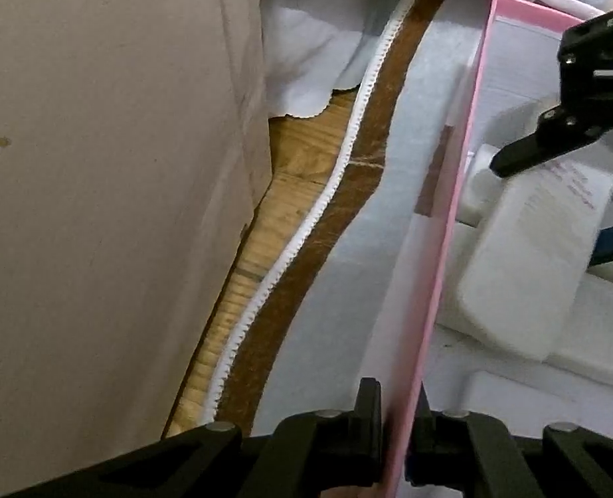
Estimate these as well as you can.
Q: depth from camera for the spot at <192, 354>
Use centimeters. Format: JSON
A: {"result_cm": 22.5}
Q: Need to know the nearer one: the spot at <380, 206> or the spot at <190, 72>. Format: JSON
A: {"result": "spot at <190, 72>"}
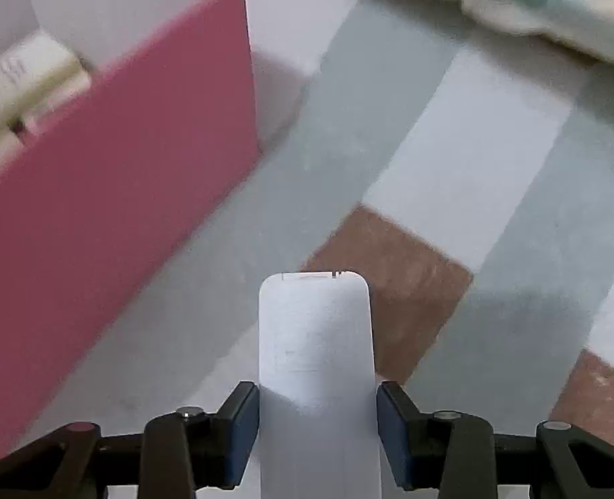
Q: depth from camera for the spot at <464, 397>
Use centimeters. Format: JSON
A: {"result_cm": 20.7}
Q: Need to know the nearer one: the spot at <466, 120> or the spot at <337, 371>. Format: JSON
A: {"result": "spot at <337, 371>"}
